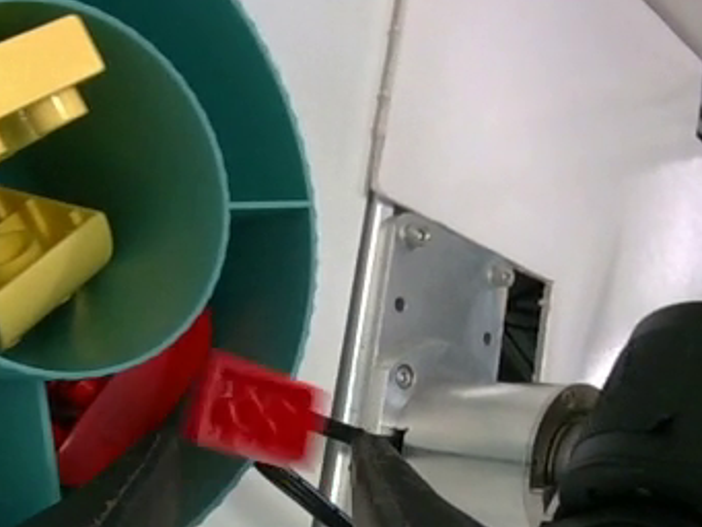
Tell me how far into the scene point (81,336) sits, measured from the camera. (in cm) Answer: 15.9
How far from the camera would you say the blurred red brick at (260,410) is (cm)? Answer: 16.2
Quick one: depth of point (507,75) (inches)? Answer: 16.3
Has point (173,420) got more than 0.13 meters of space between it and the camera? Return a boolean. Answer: True
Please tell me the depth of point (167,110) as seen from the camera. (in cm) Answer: 15.1
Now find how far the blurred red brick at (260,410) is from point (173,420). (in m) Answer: 0.043
